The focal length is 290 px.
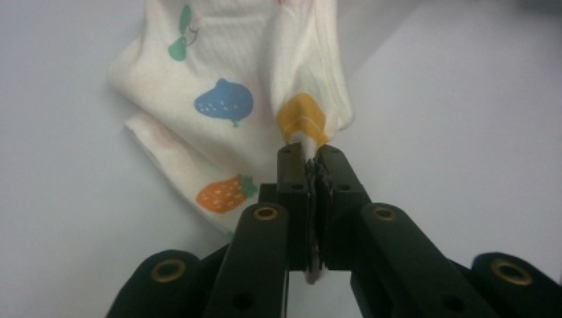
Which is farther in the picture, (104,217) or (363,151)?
(363,151)

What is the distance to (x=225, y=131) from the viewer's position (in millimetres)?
154

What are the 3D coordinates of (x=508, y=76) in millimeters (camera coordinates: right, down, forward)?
(164, -60, 206)

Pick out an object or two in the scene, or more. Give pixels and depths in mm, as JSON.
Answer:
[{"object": "cloth", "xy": [225, 100], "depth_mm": 168}]

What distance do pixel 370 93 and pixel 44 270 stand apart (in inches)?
7.70

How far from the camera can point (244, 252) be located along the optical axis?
0.060m

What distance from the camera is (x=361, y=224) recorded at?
73mm

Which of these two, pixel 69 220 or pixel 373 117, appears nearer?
pixel 69 220

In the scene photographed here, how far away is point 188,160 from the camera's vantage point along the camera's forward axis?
0.148 metres

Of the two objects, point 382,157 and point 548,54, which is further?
point 548,54

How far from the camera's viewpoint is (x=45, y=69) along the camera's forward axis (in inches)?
6.85

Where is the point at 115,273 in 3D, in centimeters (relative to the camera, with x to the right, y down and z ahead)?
(-7.3, 5.1, 12.7)

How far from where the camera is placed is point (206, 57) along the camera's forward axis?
178 mm

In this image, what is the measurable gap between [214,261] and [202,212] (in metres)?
0.068

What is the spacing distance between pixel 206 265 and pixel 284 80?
105 mm

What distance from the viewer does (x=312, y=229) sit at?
8.7 cm

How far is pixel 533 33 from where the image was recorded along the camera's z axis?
230 millimetres

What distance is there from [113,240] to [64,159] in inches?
2.12
